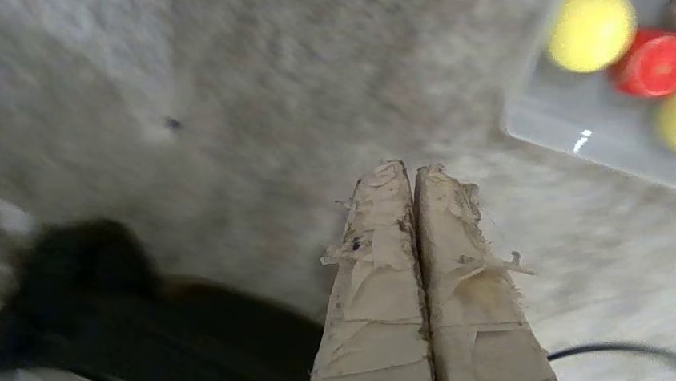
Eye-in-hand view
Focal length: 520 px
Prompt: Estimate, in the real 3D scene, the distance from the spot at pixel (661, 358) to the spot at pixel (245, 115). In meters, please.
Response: roughly 0.536 meters

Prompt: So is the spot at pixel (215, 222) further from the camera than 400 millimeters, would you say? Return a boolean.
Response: True

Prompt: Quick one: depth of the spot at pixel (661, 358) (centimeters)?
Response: Looks like 56.2 centimeters.

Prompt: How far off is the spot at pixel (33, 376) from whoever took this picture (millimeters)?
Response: 311 millimeters from the camera.

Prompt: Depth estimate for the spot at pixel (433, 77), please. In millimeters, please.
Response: The depth is 465 millimeters.

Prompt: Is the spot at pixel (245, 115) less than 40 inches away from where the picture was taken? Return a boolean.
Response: True

